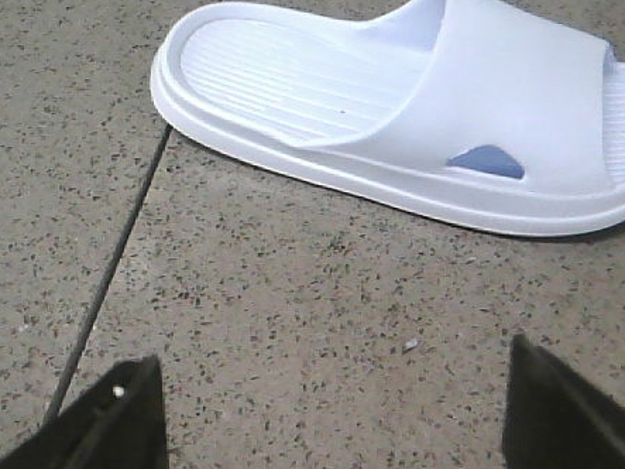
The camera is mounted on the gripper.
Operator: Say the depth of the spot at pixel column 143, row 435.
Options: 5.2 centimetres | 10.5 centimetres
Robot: 10.5 centimetres
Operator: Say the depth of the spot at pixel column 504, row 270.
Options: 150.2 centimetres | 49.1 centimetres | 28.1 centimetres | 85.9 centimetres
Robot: 28.1 centimetres
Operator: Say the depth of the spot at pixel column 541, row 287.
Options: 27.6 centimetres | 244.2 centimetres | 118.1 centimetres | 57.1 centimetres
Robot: 27.6 centimetres
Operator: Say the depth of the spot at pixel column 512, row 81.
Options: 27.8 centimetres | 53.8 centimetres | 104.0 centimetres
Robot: 27.8 centimetres
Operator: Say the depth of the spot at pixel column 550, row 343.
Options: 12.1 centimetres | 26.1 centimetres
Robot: 26.1 centimetres
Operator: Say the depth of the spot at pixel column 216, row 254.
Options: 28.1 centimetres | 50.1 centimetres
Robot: 28.1 centimetres
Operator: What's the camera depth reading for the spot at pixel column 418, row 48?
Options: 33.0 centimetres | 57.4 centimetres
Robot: 33.0 centimetres
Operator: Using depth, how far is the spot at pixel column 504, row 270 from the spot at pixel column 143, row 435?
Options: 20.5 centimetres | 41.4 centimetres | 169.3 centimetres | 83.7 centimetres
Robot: 20.5 centimetres
